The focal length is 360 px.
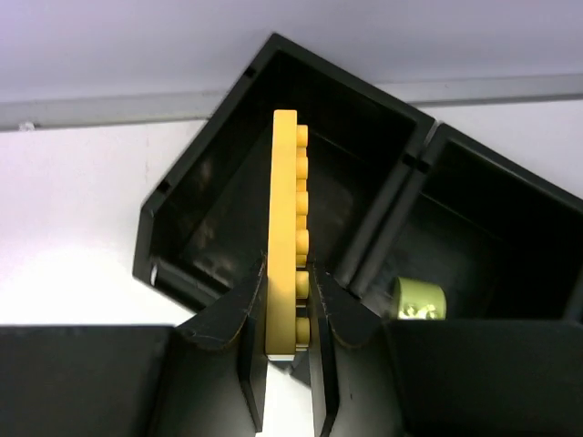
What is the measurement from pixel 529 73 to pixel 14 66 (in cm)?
45.5

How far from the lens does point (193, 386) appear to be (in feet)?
0.172

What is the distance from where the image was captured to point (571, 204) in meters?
0.210

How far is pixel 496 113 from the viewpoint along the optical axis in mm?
313

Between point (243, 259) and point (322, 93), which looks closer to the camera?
point (322, 93)

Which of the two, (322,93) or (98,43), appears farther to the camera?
(98,43)

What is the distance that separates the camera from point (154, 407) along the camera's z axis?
0.135 feet

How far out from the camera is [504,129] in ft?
1.015

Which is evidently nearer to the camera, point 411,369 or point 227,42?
point 411,369

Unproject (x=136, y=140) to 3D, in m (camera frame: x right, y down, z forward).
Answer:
(-0.124, -0.062, 0.291)

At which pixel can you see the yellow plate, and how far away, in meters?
(286, 228), 0.126 meters

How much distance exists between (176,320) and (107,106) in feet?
0.641

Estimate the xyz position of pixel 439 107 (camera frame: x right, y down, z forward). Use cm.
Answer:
(13.3, -9.6, 31.4)

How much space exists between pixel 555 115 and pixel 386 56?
15.8 cm

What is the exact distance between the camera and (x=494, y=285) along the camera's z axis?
0.889 feet

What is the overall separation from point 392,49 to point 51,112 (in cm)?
30.2

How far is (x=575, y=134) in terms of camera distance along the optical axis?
1.020 feet

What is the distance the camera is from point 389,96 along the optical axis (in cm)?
22.3
